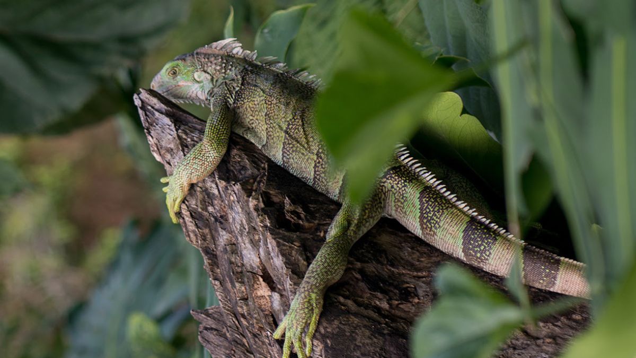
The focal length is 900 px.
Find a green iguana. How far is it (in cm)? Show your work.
Position in the image: (306, 156)
Endpoints: (157, 76), (583, 296)
Size in pixels = √((583 - 157)² + (296 - 76)²) = 479 px
Actual size ≈ 48.6 cm
Depth = focal length × actual size / size in pixels = 900 × 48.6 / 479 = 91.3 cm
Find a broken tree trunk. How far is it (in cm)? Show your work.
Position in the image: (287, 239)
Endpoints: (134, 102), (554, 354)
Size in pixels = √((554 - 134)² + (354 - 102)²) = 490 px
Actual size ≈ 47.1 cm
Depth = focal length × actual size / size in pixels = 900 × 47.1 / 490 = 86.5 cm
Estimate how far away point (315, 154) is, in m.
0.954
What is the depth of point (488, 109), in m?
0.916
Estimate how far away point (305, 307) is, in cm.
81.8
